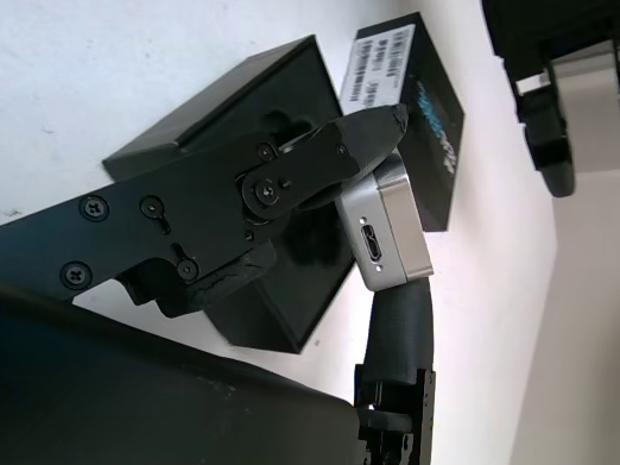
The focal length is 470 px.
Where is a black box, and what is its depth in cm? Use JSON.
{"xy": [394, 66], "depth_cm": 25.0}
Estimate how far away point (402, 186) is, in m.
0.13
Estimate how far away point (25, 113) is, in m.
0.13
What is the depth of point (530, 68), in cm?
28.0
